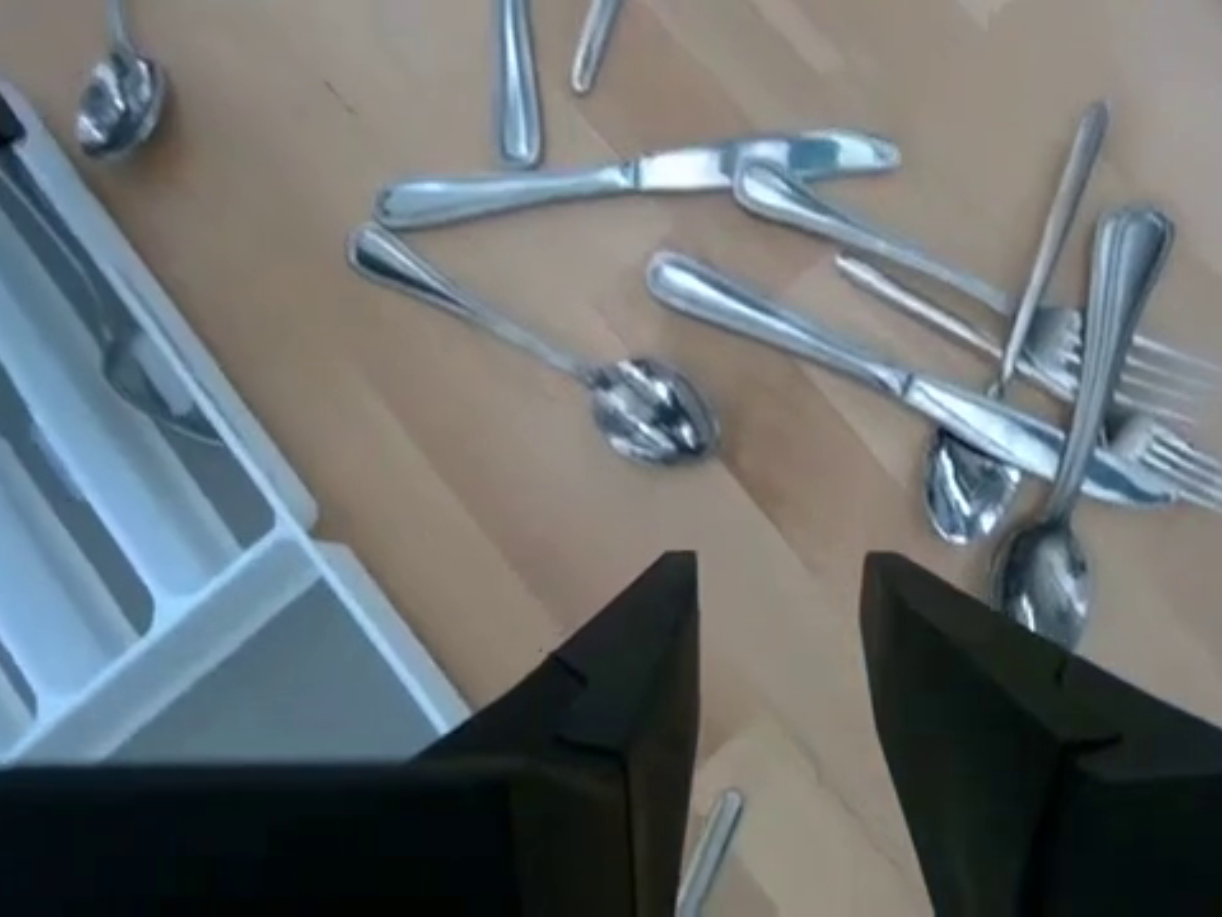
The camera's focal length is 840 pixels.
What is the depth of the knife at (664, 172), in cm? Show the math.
Actual size ≈ 21.5 cm
Edges: (374, 208), (892, 145)
Apparent size = sqrt((892 - 374)^2 + (208 - 145)^2) = 522 px
Depth = focal length * actual size / apparent size = 840 * 21.5 / 522 = 34.6 cm
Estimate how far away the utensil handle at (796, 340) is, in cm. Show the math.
Actual size ≈ 11.1 cm
Edges: (650, 267), (900, 392)
Apparent size = sqrt((900 - 650)^2 + (392 - 267)^2) = 280 px
Depth = focal length * actual size / apparent size = 840 * 11.1 / 280 = 33.3 cm
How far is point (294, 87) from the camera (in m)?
0.358
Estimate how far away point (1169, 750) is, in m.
0.060
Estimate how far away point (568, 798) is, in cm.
4.4
